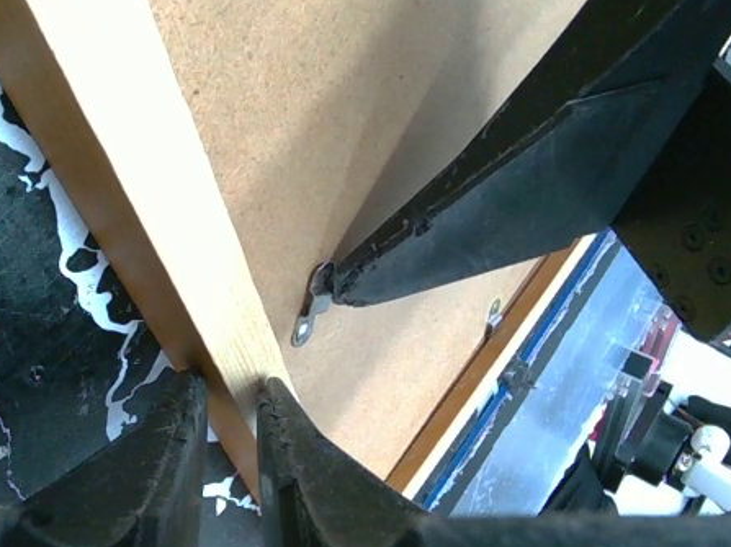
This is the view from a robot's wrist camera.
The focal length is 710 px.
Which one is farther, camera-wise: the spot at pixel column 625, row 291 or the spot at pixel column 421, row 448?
spot at pixel column 625, row 291

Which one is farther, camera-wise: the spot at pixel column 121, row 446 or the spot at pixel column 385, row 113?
spot at pixel column 385, row 113

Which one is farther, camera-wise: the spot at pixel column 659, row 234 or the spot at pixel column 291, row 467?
spot at pixel column 659, row 234

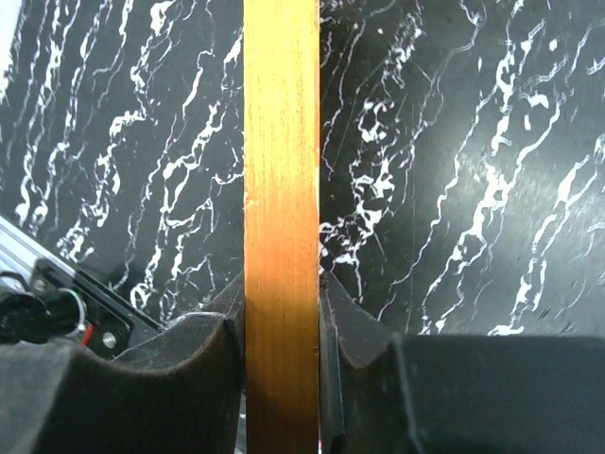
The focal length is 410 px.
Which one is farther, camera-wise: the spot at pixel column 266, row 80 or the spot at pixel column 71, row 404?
spot at pixel column 266, row 80

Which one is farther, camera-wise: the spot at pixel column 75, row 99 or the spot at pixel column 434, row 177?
spot at pixel column 75, row 99

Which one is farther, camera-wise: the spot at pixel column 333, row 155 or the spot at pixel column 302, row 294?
spot at pixel column 333, row 155

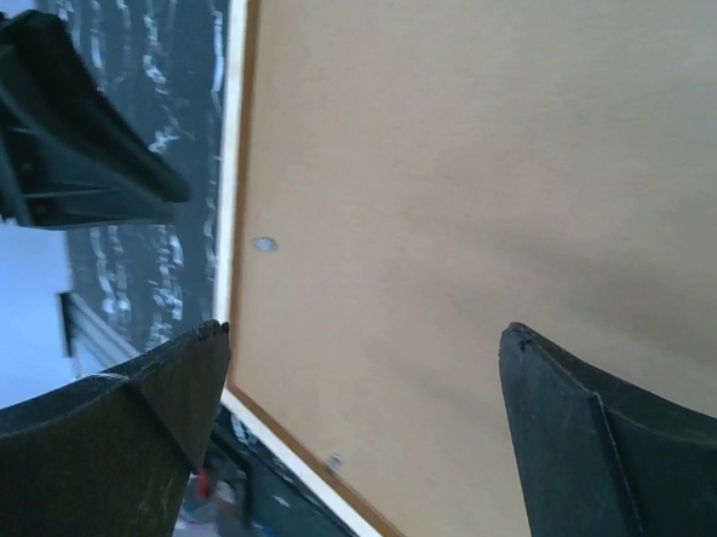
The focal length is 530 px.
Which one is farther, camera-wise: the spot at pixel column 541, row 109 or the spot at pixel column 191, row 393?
spot at pixel column 541, row 109

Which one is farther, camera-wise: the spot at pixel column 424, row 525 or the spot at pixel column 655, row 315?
spot at pixel column 424, row 525

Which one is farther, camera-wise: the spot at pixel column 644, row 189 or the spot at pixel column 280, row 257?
spot at pixel column 280, row 257

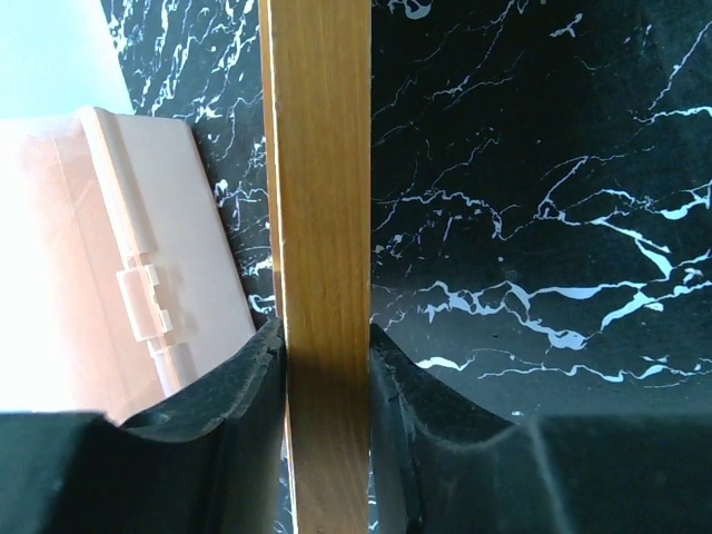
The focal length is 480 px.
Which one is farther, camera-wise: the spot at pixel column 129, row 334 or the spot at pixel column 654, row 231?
spot at pixel column 129, row 334

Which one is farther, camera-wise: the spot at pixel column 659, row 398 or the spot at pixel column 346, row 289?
spot at pixel column 659, row 398

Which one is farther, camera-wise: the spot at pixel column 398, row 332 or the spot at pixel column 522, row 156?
spot at pixel column 398, row 332

